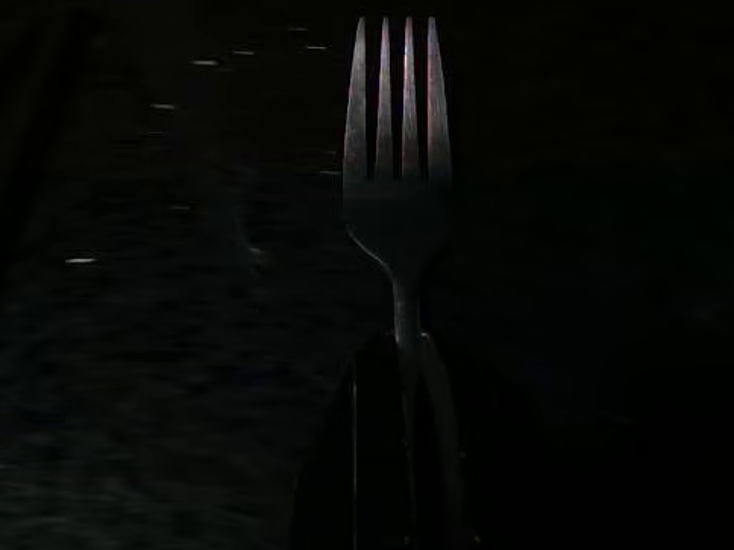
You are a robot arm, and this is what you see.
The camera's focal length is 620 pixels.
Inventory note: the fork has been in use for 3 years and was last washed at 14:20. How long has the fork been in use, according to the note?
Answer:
3 years
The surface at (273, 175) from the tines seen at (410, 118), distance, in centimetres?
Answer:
3.9
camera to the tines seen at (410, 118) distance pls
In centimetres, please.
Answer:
12.9
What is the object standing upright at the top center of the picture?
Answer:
It is a metal fork.
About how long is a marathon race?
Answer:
About 42 kilometers
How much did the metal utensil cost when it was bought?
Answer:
I can't tell its price from the photo.
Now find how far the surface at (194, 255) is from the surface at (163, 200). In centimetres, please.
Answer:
1.9
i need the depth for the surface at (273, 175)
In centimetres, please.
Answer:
14.8
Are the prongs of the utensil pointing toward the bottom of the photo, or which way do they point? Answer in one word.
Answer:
Up
